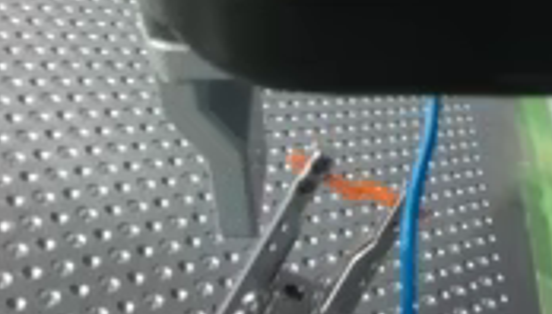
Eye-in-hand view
[request] Is the orange-tipped clip at [290, 306] less than 50 cm away from where the picture was taken?
[reply] yes
[request] the point at [509, 277] or the point at [375, 245] nearer to camera
[reply] the point at [375, 245]
[request] How far is the orange-tipped clip at [290, 306] to the point at [84, 261]?
[reply] 18.9 cm
